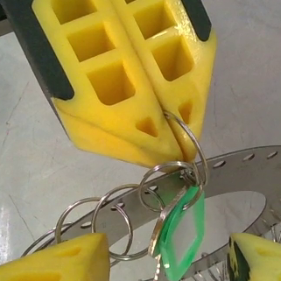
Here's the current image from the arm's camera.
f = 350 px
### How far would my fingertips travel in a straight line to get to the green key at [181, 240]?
0.016 meters

